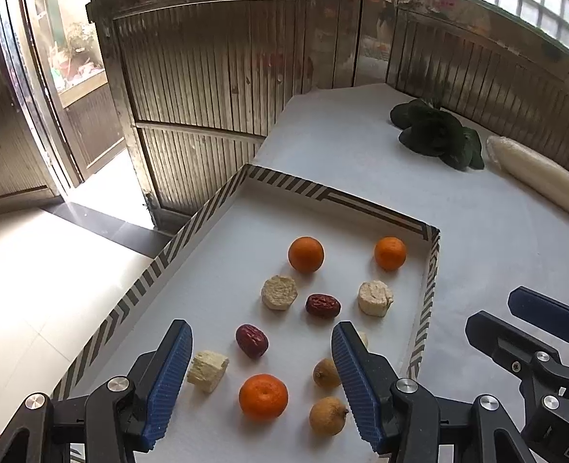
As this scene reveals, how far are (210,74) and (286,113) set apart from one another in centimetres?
38.1

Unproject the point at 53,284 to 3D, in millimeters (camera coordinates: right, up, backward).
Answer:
(-1099, -232, -1093)

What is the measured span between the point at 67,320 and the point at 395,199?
4.248 ft

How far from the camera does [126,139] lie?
1021 millimetres

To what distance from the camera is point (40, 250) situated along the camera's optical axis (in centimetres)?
122.9

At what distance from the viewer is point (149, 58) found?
0.743 metres

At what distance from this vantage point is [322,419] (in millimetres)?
168

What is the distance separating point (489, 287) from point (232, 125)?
0.783m

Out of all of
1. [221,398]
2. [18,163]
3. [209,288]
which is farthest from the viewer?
[18,163]

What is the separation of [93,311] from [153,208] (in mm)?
546

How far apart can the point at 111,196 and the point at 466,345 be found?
5.826 feet

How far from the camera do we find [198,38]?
2.168 ft

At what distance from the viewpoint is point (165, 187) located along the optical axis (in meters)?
1.174

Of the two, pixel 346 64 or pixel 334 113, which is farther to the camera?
pixel 346 64

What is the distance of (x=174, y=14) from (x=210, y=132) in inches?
15.62

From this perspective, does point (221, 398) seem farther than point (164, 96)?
No

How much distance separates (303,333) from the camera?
0.232 meters

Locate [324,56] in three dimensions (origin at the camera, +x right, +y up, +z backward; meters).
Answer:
(0.099, 0.406, -0.605)

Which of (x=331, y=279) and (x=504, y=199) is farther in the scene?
(x=504, y=199)

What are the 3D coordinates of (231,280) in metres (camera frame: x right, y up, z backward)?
(-0.048, -0.044, -0.264)

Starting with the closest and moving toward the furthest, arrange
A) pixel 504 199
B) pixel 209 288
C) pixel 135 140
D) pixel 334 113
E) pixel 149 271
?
pixel 149 271 < pixel 209 288 < pixel 504 199 < pixel 334 113 < pixel 135 140

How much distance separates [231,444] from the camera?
0.168 metres

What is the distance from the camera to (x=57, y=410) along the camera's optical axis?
0.056m
